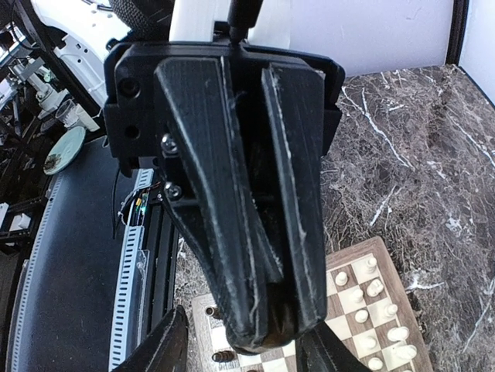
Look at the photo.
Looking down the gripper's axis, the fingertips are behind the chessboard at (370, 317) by 12cm.
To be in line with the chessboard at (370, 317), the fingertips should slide 16cm right.
